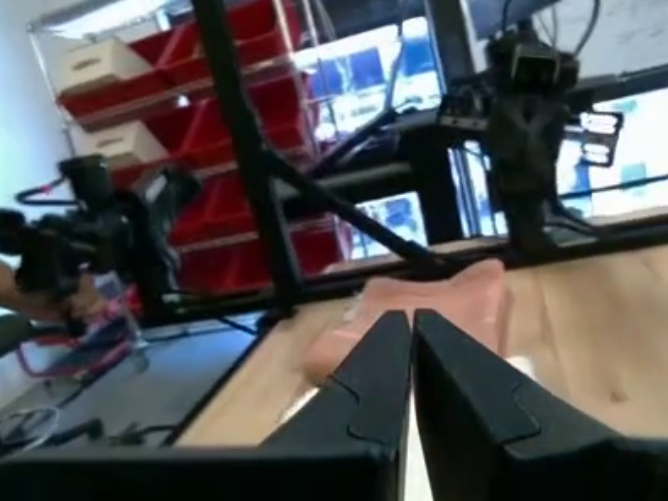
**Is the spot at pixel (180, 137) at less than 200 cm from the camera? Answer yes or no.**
No.

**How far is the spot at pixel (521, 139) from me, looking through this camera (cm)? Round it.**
50

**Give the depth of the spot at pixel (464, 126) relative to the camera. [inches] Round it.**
22

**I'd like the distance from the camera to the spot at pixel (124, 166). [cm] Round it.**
282

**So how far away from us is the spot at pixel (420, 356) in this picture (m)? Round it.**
0.09

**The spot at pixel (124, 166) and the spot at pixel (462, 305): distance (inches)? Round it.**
100

